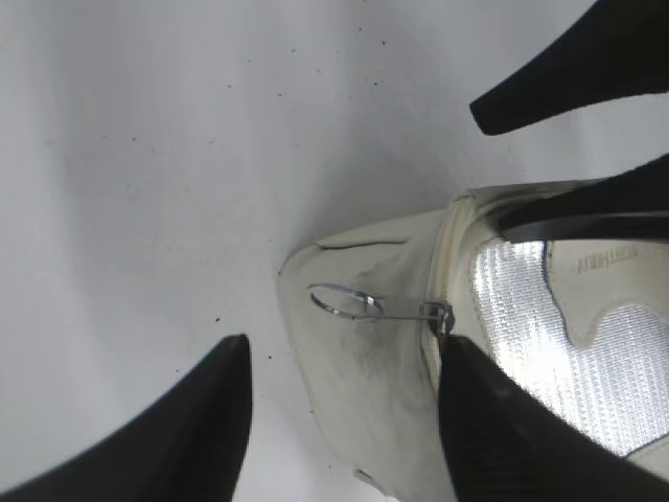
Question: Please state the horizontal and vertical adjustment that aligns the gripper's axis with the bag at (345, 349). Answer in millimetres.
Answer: 1 mm right and 50 mm down

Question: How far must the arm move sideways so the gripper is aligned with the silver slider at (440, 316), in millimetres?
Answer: 32 mm right

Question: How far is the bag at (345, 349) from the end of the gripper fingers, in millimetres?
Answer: 103 mm

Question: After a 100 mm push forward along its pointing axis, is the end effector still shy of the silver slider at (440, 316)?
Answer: nope

